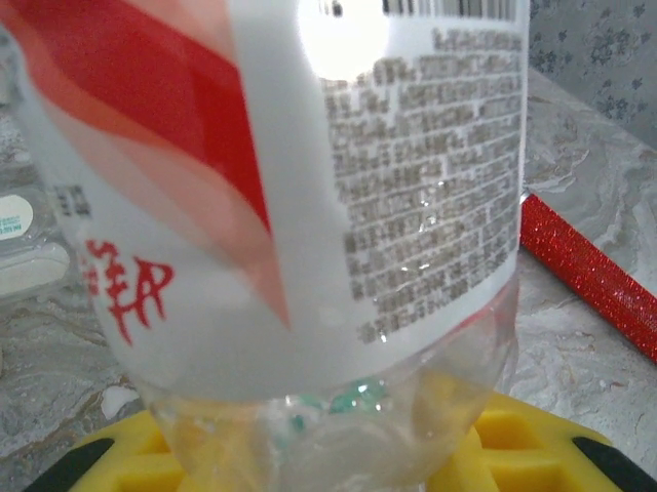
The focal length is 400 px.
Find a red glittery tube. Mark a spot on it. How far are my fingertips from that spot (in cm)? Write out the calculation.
Where the fingertips would meet: at (339, 397), depth ≈ 9.3 cm
Red glittery tube: at (582, 267), depth ≈ 32.6 cm
Ahead = object depth − fingertip depth = 32.6 − 9.3 = 23.3 cm
Right of the fingertips ≈ 20.2 cm
Down from the fingertips ≈ -1.8 cm
Total distance = √(ahead² + right² + down²) = √(23.3² + 20.2² + (-1.8)²) = 30.9 cm
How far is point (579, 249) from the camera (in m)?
0.33
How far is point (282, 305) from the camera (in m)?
0.05
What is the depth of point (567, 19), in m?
0.53
